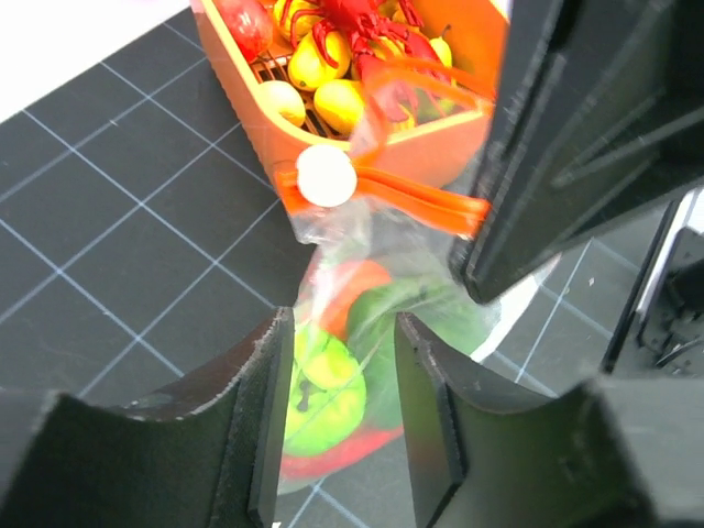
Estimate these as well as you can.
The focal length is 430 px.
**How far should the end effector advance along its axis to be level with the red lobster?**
0.419 metres

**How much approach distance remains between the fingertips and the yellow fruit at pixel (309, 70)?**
0.406 metres

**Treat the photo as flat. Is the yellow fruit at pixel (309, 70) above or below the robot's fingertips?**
above

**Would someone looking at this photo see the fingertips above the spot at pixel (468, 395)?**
yes

